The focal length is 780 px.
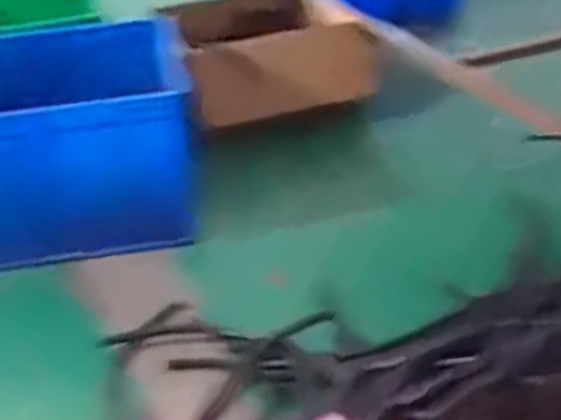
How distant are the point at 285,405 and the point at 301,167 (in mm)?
673

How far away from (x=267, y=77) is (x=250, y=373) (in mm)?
861

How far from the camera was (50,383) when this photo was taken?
114.4cm

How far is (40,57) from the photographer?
1450 mm

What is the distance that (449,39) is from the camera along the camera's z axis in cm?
269.5

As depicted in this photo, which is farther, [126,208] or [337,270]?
[337,270]

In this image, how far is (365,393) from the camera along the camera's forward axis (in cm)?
93.7

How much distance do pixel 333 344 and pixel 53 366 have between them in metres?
0.419

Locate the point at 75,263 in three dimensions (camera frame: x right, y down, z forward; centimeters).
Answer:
(-31.5, 8.1, 119.2)

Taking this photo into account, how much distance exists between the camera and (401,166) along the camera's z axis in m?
1.529

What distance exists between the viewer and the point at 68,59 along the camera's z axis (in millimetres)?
1425

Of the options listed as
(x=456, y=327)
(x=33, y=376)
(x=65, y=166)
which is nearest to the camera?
(x=456, y=327)

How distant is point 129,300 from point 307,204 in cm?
52.1

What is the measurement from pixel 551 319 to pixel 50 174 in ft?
2.639

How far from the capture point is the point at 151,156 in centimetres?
126.6

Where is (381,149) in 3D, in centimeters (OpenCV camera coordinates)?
(19.4, -11.6, 152.9)

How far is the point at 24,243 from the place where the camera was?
1.293 meters

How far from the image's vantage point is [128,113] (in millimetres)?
1218

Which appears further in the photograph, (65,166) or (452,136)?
(452,136)

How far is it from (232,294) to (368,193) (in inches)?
13.93

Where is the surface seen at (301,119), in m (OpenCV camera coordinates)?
(0.040, -0.172, 1.512)

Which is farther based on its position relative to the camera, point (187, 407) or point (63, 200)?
point (63, 200)

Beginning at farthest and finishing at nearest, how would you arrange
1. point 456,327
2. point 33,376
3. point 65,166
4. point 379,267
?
point 379,267 > point 65,166 > point 33,376 > point 456,327
